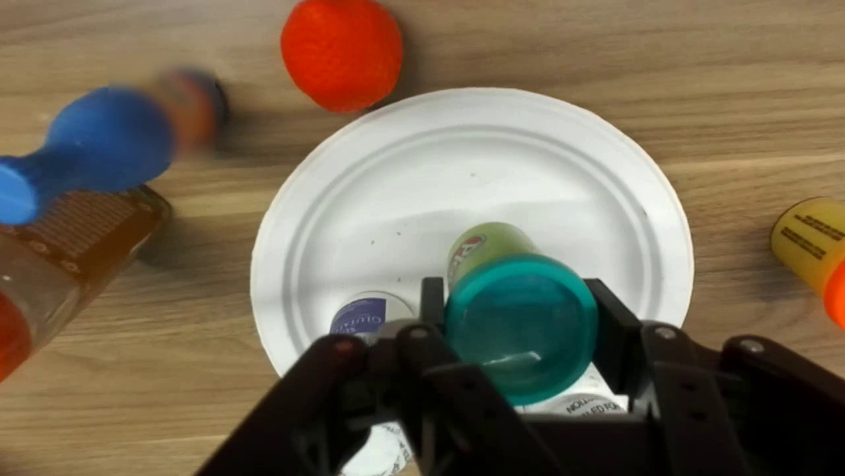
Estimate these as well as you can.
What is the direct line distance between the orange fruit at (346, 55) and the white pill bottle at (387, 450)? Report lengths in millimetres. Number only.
154

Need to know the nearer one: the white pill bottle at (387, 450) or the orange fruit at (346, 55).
orange fruit

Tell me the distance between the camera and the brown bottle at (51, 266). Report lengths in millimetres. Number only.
172

